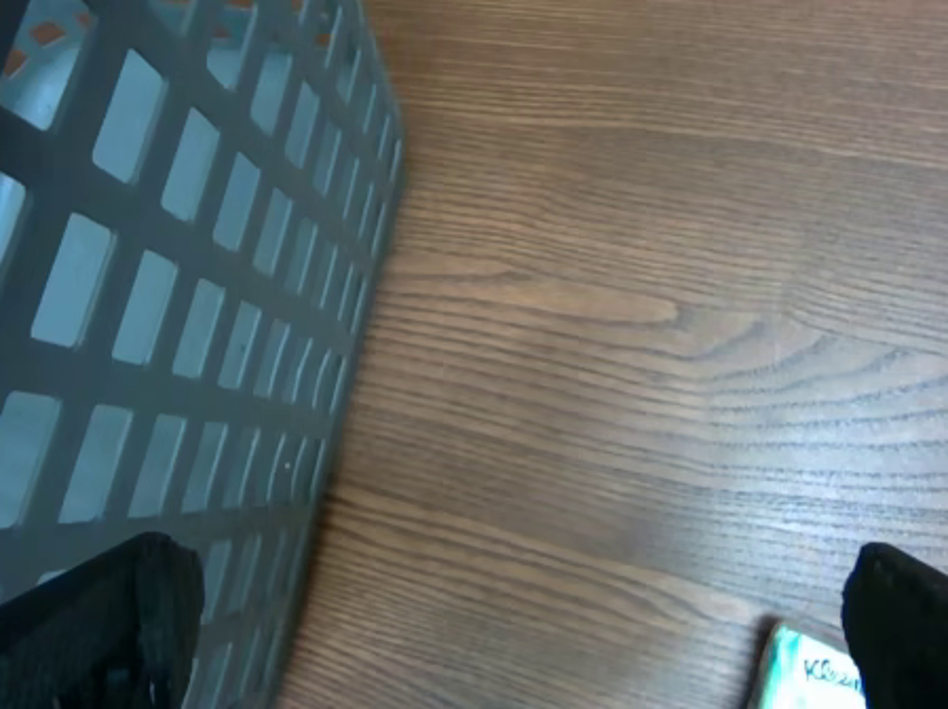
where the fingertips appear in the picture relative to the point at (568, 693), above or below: Above.
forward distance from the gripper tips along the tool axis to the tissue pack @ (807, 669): 11 centimeters.
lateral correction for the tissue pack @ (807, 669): Right.
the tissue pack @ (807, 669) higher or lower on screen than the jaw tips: Lower.
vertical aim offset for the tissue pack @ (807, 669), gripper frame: Down by 16 centimeters.
